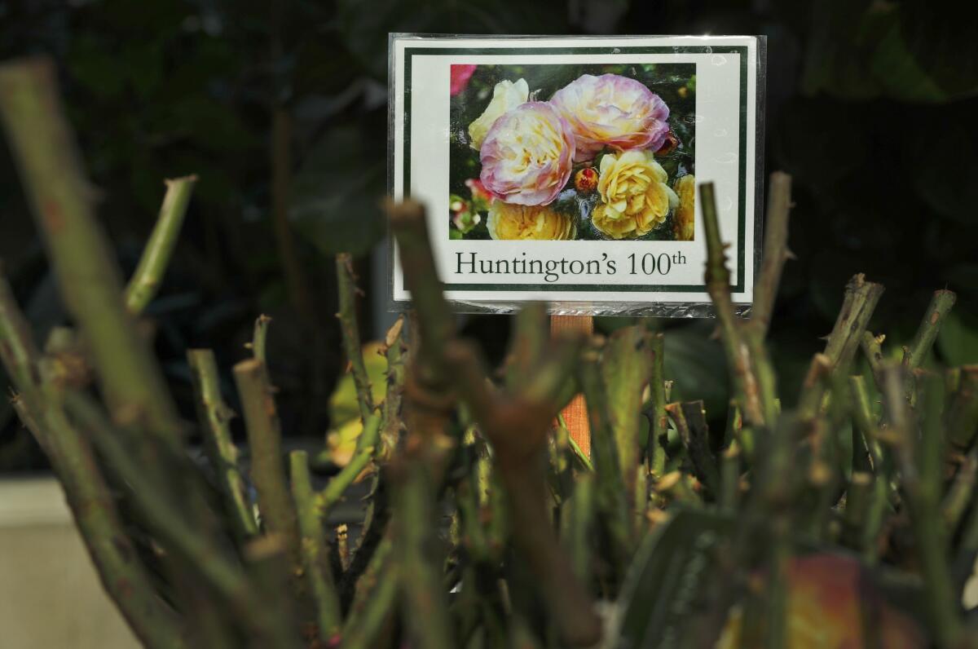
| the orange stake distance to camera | 117.0 cm |
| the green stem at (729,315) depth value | 89.3 cm |
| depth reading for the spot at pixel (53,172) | 73.2 cm |
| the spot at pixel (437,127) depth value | 120.0 cm |
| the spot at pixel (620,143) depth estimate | 119.6 cm |
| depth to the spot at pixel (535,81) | 119.1 cm |
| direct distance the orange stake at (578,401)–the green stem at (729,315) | 29.2 cm |
